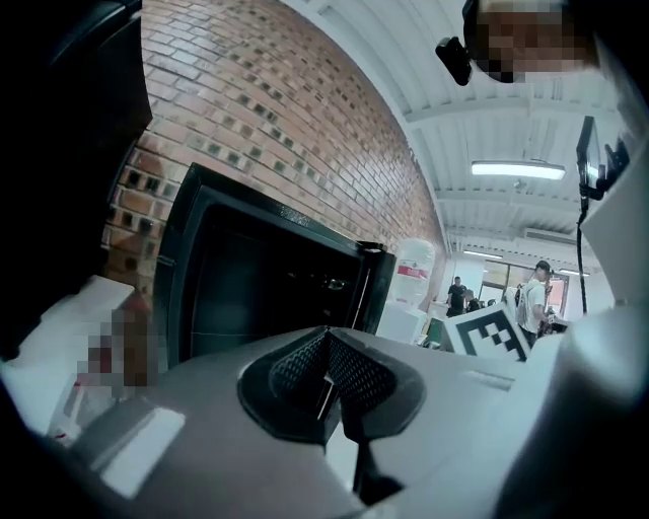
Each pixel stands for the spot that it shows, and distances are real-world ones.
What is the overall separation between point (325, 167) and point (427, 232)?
81.89 inches

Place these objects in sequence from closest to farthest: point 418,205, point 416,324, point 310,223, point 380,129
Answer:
point 310,223 → point 416,324 → point 380,129 → point 418,205

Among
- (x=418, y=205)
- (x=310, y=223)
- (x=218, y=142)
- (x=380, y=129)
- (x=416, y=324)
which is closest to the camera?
(x=310, y=223)

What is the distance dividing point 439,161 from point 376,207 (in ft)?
6.104

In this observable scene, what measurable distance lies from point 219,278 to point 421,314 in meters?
1.030

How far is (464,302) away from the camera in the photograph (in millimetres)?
2940

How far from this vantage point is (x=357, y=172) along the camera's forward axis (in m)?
0.817

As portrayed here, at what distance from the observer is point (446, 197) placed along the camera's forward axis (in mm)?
2299

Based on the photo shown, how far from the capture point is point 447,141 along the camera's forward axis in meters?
1.355

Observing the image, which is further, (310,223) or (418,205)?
(418,205)

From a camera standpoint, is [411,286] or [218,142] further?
[411,286]

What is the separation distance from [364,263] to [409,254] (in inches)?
28.20

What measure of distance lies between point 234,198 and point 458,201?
338.6cm

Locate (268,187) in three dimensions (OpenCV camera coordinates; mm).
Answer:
(-212, -255, 512)

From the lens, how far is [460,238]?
346.1 centimetres

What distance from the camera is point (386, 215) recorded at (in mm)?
1112

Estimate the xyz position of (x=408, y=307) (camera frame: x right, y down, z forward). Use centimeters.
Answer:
(49.4, 30.9, 83.6)

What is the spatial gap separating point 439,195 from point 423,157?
96.1 cm

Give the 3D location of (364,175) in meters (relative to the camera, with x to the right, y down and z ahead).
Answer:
(0.234, -0.496, 0.861)

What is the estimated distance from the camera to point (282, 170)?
533 mm

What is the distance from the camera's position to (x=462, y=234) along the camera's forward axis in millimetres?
3176

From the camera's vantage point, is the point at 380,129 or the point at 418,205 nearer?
the point at 380,129

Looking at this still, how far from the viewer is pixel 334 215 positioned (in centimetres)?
75.2
